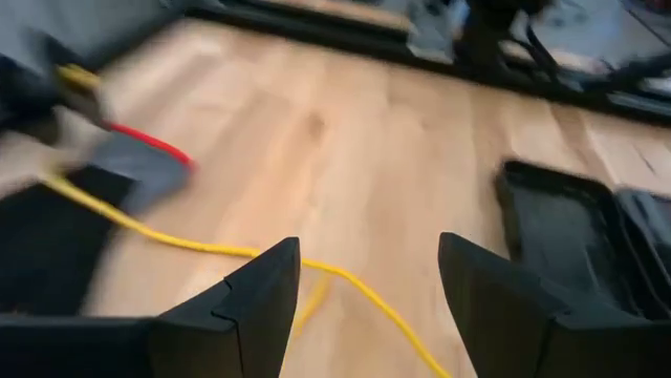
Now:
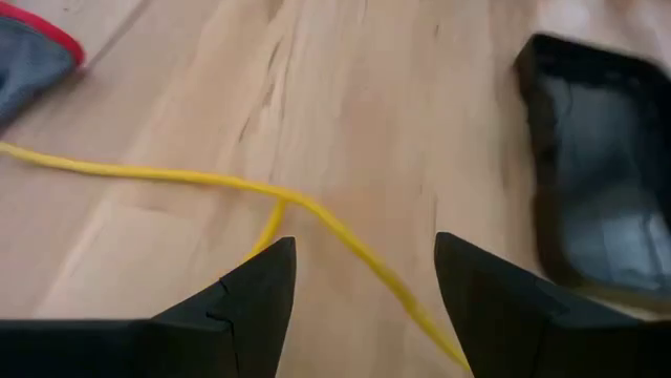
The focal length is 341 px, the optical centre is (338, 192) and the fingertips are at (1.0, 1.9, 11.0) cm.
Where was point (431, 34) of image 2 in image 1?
[430, 155]
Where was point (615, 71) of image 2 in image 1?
[570, 186]
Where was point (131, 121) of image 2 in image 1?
[221, 214]
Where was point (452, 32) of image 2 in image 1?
[445, 153]
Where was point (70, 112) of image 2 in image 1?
[184, 208]
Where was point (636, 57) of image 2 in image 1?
[582, 177]
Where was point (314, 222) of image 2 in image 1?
[349, 286]
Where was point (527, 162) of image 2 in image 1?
[505, 254]
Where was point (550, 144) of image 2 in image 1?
[519, 240]
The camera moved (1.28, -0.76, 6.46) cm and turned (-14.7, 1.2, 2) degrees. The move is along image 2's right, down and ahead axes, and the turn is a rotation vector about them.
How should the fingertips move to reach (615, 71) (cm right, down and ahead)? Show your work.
In image 1: (570, 186)
Lens distortion: small
With the camera's turn undone = (570, 186) rotated by (14.7, -1.2, -2) degrees = (567, 88)
Shift in x = 567 - 615 = -48 px
Pixels from centre = 567 - 338 = 229 px
Depth = (focal length · move right - pixels from centre · move ahead) / shift = (341 · 1.28 - 229 · 6.46) / (-48) = (436.48 - 1479.34) / (-48) = -1042.86 / (-48) = 21.7 cm
Right of the camera ≈ 18.0 cm
Down from the camera ≈ -7.8 cm
Offset = (right, down, depth) - fingertips = (18.0, -7.8, 21.7) - (1.0, 1.9, 11.0) = (17.0, -9.7, 10.7) cm
Would closing now pinch that exact spot? no
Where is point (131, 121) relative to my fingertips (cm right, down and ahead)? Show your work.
In image 1: (221, 214)
Lens distortion: small
With the camera's turn undone = (221, 214) rotated by (14.7, -1.2, -2) degrees = (210, 130)
Shift in x = 210 - 131 = 79 px
Pixels from centre = 210 - 338 = -128 px
Depth = (focal length · move right - pixels from centre · move ahead) / shift = (341 · 1.28 - (-128) · 6.46) / 79 = (436.48 - (-826.88)) / 79 = 1263.36 / 79 = 16.0 cm
Right of the camera ≈ -9.9 cm
Down from the camera ≈ -3.4 cm
Offset = (right, down, depth) - fingertips = (-9.9, -3.4, 16.0) - (1.0, 1.9, 11.0) = (-10.9, -5.3, 5.0) cm
Would closing now pinch that exact spot? no
